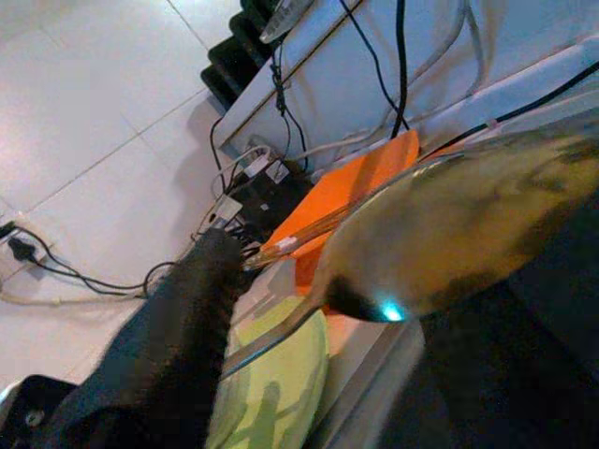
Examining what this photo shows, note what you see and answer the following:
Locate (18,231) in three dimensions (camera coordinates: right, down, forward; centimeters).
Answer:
(-51.3, 2.4, 68.9)

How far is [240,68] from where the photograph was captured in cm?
74.6

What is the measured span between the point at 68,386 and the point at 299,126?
53.2cm

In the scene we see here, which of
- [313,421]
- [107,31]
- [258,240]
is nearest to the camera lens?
[313,421]

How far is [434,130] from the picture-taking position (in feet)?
1.54

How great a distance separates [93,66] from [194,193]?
0.34 meters

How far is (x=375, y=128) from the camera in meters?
0.53

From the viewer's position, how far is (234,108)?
737 mm

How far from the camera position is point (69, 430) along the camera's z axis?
0.200 ft

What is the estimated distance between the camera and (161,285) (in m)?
0.08

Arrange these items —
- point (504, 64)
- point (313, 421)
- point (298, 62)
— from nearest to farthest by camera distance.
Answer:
point (313, 421) → point (504, 64) → point (298, 62)

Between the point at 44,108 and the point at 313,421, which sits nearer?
the point at 313,421

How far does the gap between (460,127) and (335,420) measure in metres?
0.36

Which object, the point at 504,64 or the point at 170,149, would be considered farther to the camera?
the point at 170,149

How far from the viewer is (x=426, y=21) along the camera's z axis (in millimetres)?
384

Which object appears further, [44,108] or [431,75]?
[44,108]

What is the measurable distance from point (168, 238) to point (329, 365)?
63.0 cm

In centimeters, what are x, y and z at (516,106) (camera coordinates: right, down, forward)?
(22.8, -11.7, 38.5)

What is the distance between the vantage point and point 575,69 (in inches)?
13.34

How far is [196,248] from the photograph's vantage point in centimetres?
9.3

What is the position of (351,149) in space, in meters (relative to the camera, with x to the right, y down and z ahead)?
(0.086, -0.110, 0.590)

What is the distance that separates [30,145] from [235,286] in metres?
0.83

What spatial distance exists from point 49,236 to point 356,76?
2.093 feet
